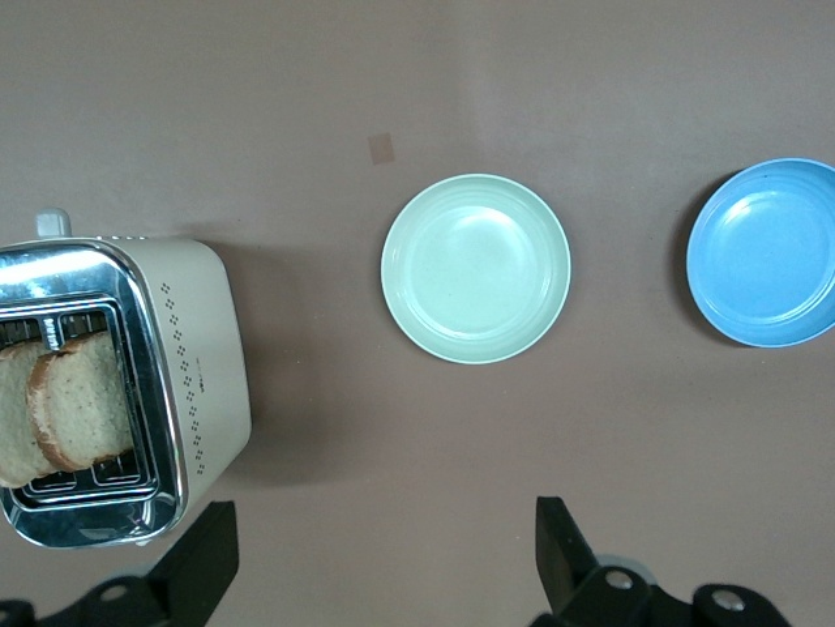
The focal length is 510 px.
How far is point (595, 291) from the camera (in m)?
0.559
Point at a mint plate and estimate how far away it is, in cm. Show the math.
Location: (475, 269)
Opposite edges: (380, 269), (570, 269)
Apparent size = 570 - 380 = 190 px
Physical size ~ 20.1 cm
Distance from the camera = focal length * physical size / apparent size = 510 * 20.1 / 190 = 54.0 cm
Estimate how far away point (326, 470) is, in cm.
59.2
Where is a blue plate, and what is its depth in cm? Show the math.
Location: (766, 252)
Opposite edges: (759, 163), (759, 346)
Apparent size = 346 - 163 = 183 px
Physical size ~ 19.4 cm
Distance from the camera = focal length * physical size / apparent size = 510 * 19.4 / 183 = 54.1 cm
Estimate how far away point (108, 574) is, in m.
0.615
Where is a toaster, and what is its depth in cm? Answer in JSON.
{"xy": [197, 366], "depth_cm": 44.1}
